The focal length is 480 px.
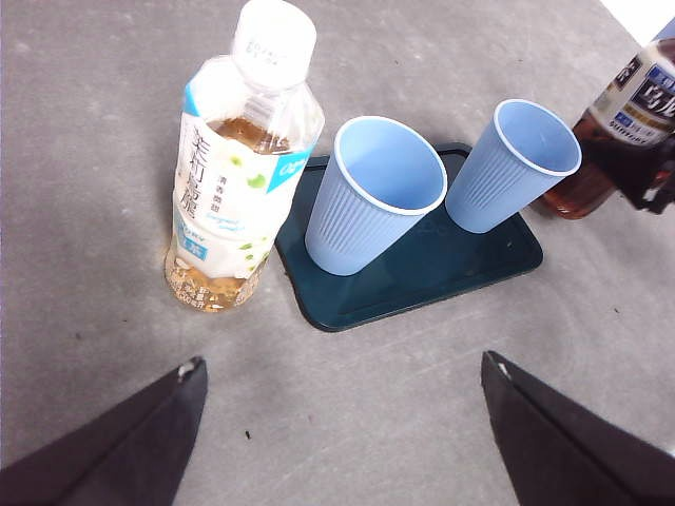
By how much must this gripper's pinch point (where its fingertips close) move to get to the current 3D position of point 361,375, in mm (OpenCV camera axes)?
(10, 60, 227)

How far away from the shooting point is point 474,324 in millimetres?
410

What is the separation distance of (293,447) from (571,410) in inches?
9.86

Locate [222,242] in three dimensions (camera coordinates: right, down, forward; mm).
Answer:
(-66, -6, 256)

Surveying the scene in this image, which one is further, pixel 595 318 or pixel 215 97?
pixel 595 318

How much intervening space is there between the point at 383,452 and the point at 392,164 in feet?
0.671

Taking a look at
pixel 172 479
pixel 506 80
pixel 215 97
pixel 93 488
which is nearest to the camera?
pixel 93 488

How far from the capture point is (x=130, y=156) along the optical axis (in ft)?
1.222

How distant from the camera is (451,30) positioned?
2.134 feet

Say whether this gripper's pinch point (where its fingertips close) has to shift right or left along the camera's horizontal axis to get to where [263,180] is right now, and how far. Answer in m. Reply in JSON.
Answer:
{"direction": "left", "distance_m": 0.038}

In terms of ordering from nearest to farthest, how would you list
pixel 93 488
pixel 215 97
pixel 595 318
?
pixel 93 488 → pixel 215 97 → pixel 595 318

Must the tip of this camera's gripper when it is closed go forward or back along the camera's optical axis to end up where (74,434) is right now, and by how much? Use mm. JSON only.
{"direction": "back", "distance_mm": 38}

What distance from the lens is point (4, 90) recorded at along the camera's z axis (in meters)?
0.362

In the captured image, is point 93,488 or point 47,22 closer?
point 93,488

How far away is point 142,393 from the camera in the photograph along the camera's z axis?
0.329 ft

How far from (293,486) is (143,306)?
0.496 feet

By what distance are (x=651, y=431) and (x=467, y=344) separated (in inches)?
7.33

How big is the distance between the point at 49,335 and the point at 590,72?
2.554 feet

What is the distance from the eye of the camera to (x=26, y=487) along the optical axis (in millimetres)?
70

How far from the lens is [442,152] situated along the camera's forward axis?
0.511 m

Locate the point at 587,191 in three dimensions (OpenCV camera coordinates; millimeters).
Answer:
(234, -61, 465)

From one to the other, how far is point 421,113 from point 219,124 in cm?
37.4

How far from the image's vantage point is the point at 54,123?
362 millimetres

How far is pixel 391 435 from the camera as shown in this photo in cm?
33.5

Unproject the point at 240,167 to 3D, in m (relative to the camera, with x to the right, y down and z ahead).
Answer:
(-0.046, -0.038, 0.209)

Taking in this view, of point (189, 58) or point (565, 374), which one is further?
point (189, 58)

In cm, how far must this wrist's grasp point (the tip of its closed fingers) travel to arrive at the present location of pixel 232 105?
13.0
